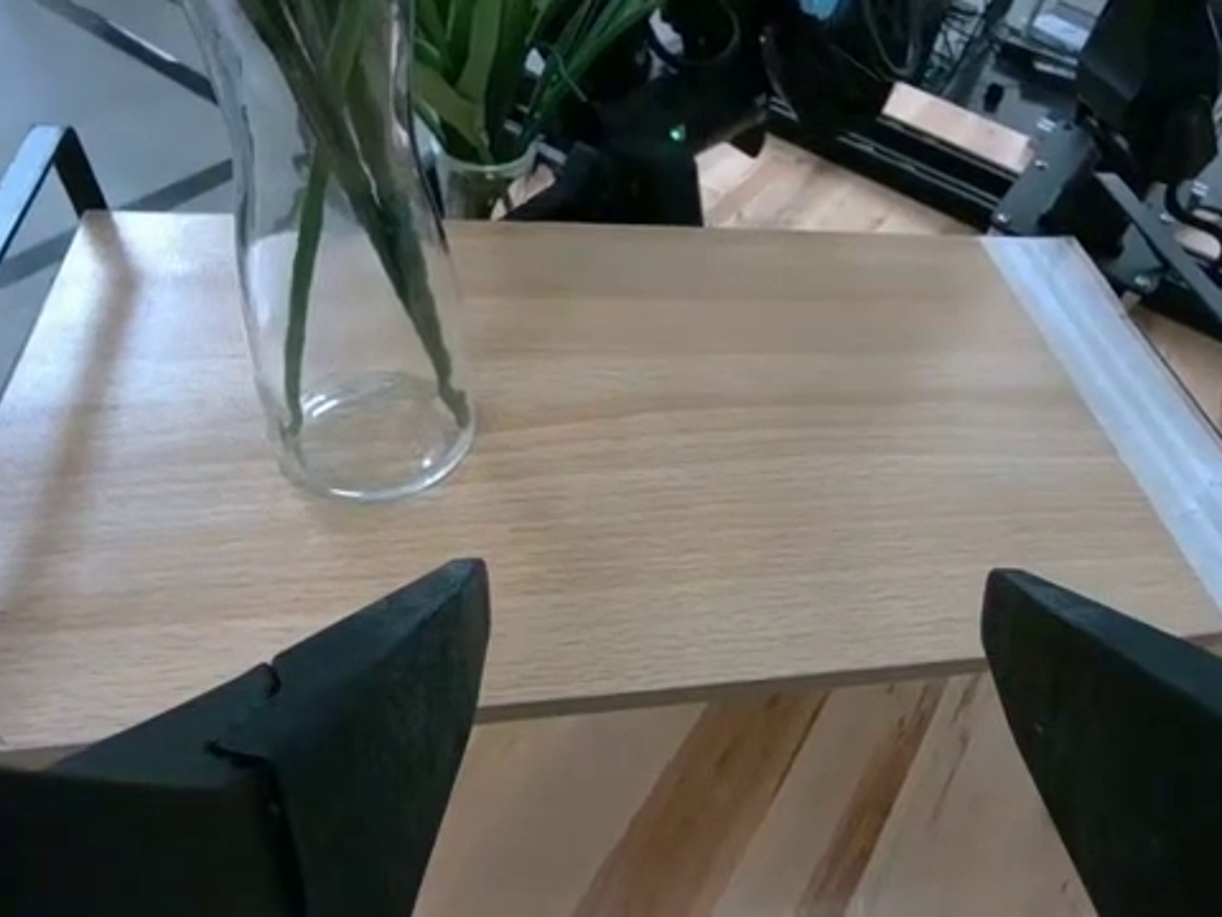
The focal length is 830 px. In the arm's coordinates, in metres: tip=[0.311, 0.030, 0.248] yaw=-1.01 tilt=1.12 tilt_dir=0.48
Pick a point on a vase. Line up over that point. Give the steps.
Vase: at (350, 296)
Going straight down, the gripper lands at: (641, 865)
Error right in the picture ≈ -0.084 m
Error up in the picture ≈ 0.106 m
Picture right, in the arm's axes = (cos(yaw), sin(yaw)) = (cos(-1.01), sin(-1.01)) = (0.532, -0.847)
Picture up, in the arm's axes = (-sin(yaw), cos(yaw)) = (0.847, 0.532)
Move = error right * picture right + error up * picture up = -0.084 * (0.532, -0.847) + 0.106 * (0.847, 0.532) = (0.045, 0.128) m
Target = tip + move = (0.311, 0.030) + (0.045, 0.128) = (0.356, 0.158) m
Length of the move = sqrt(0.045^2 + 0.128^2) = 0.136 m
Already lined up (within 0.02 m)? 0.136 >= 0.02, so no
